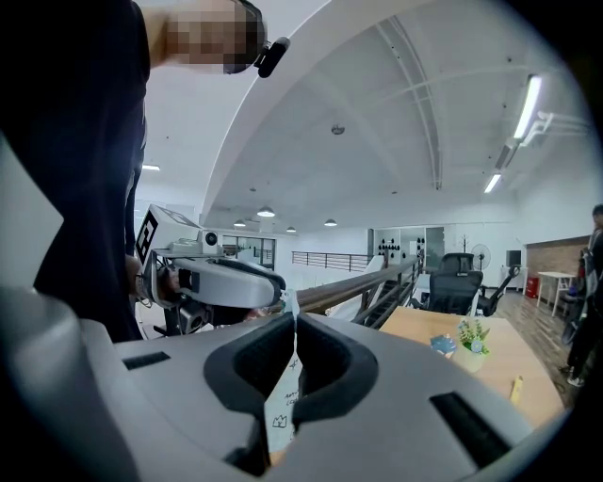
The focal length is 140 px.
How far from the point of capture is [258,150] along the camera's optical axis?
292.7cm

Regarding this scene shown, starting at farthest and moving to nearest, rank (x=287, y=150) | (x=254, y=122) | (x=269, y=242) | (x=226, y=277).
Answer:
(x=269, y=242)
(x=287, y=150)
(x=254, y=122)
(x=226, y=277)

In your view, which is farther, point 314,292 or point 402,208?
point 402,208

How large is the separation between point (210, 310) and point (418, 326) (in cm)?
94.5

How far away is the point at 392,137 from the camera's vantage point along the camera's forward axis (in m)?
2.23

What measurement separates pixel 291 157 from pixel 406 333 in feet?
12.55

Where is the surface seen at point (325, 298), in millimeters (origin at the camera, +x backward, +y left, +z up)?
(-464, -92, -189)

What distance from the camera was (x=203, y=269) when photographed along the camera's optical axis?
0.365 feet

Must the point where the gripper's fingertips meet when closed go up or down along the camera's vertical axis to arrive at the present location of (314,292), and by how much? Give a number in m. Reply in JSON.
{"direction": "down", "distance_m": 0.111}

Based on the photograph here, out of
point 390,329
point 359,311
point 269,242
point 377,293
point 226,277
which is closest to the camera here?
point 226,277

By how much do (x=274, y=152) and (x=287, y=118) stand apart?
3.369 ft

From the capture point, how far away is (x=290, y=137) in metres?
2.58

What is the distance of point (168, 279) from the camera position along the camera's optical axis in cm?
12.0

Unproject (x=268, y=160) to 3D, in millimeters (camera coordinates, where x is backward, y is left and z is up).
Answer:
(-3332, 792, 2157)

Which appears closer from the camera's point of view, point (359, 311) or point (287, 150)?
point (287, 150)

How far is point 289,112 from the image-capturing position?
193.9 centimetres

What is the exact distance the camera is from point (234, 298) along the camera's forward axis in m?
0.11

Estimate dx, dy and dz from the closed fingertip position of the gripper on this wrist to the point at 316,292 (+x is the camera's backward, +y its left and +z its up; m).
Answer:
(-0.361, -0.066, -0.113)

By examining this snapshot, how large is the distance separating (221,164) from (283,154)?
2118 millimetres

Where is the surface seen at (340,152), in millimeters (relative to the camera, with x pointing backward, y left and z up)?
(-2946, -989, 2168)

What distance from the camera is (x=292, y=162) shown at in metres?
3.43

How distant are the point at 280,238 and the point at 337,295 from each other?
7767 millimetres

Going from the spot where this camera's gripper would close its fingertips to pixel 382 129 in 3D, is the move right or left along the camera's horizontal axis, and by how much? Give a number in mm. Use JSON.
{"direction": "right", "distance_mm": 1637}

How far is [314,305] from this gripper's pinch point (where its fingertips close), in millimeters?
354

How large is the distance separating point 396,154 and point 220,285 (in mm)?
4173

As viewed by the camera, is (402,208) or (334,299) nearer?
(334,299)

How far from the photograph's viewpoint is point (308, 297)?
16.51 inches
